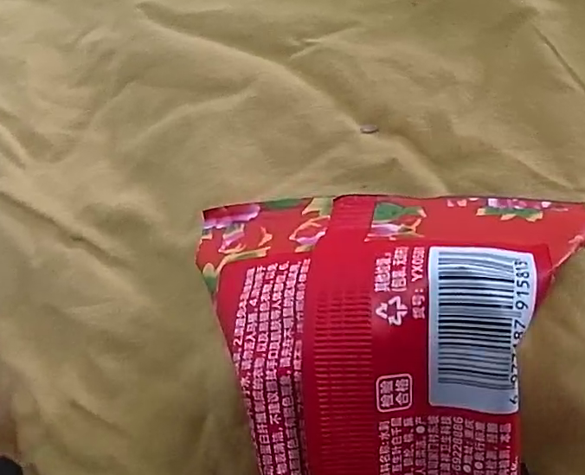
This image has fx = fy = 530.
What is the distance between the camera and point (446, 336) (inches)? -> 3.1in
distance from point (108, 67) to the red snack packet at pixel (392, 408) (inches)? -> 5.3in
How far does the camera sit from point (279, 119) (inches)? -> 5.2in
